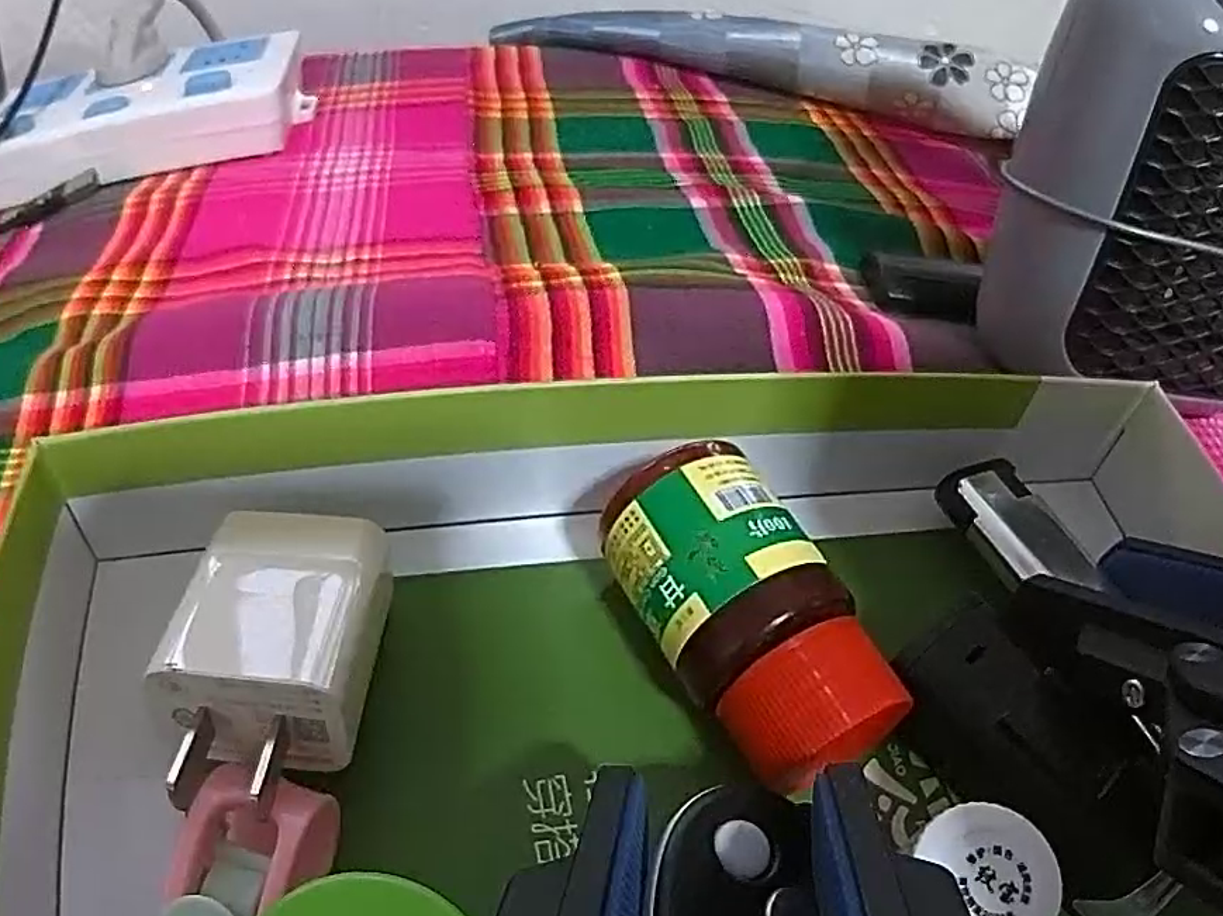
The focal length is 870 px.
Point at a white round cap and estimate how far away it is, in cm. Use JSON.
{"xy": [983, 866], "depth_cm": 12.2}
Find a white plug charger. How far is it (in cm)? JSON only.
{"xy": [275, 640], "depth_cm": 11.5}
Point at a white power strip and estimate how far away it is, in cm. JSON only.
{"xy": [35, 141], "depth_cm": 20.5}
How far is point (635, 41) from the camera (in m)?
0.333
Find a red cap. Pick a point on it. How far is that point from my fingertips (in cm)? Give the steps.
Where the fingertips would meet: pixel (719, 794), depth ≈ 13.1 cm
Red cap: pixel (815, 702), depth ≈ 12.6 cm
Ahead = object depth - fingertip depth = 12.6 - 13.1 = -0.5 cm
Right of the fingertips ≈ 1.4 cm
Down from the fingertips ≈ -1.5 cm
Total distance = sqrt(ahead^2 + right^2 + down^2) = sqrt((-0.5)^2 + 1.4^2 + (-1.5)^2) = 2.1 cm
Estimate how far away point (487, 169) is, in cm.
26.1
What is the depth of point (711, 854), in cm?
11.1
